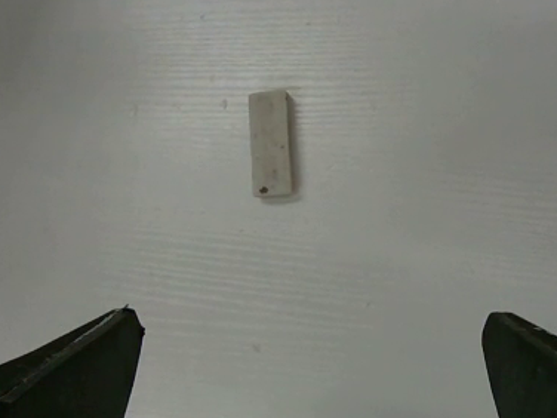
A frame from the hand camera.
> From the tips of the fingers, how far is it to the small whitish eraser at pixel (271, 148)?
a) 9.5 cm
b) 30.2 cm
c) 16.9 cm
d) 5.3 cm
c) 16.9 cm
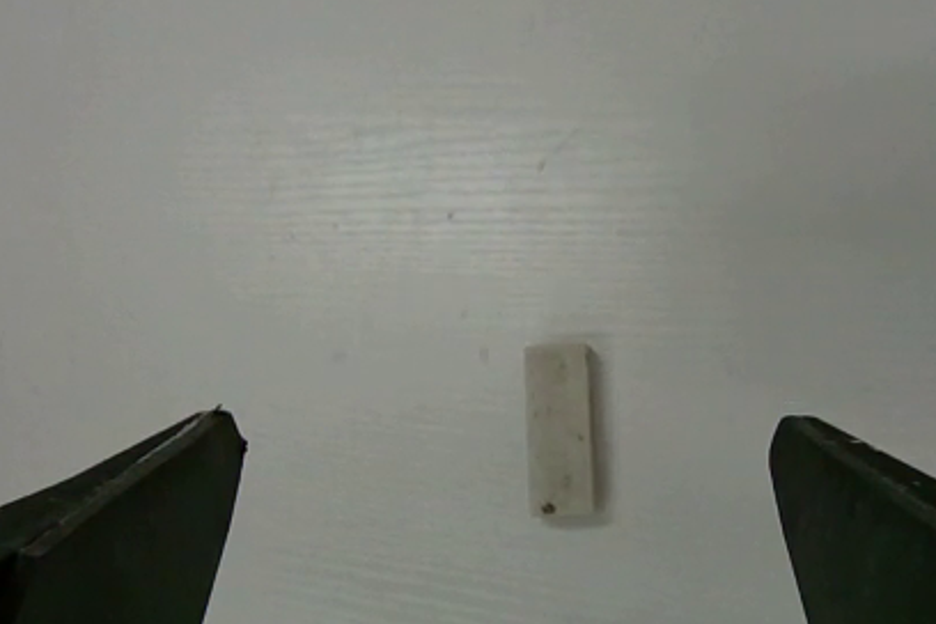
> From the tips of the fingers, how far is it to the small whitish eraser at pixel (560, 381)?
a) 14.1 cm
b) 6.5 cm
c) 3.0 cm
a) 14.1 cm
